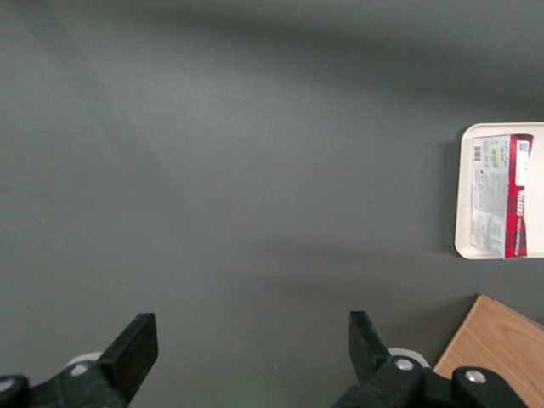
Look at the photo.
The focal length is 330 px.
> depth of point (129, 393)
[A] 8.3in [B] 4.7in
[B]
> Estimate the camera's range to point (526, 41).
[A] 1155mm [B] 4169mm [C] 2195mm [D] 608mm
[D]
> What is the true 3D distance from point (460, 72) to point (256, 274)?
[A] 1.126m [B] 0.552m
[B]
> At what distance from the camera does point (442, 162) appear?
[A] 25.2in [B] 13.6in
[A]
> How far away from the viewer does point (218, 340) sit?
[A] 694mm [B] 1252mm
[A]
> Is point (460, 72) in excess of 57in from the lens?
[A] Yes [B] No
[B]
